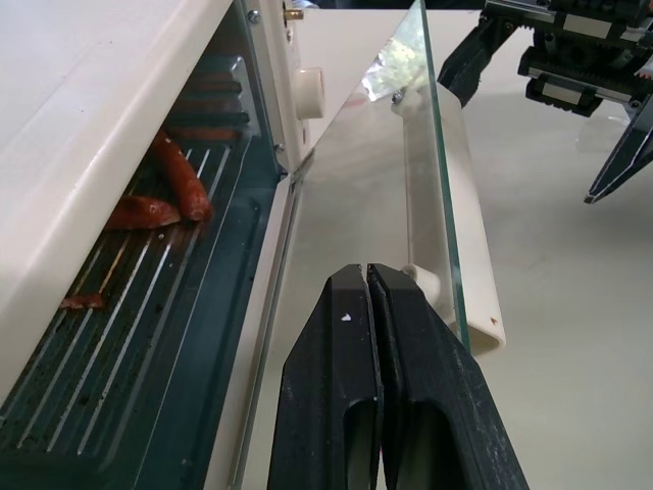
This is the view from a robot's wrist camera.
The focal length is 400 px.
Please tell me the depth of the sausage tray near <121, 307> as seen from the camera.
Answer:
Its depth is about 20.5 centimeters.
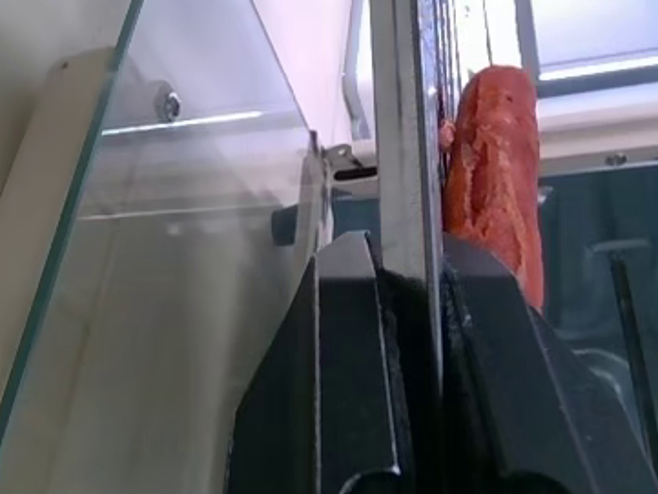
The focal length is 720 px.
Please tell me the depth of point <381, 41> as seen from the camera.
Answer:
Its depth is about 9.1 centimeters.
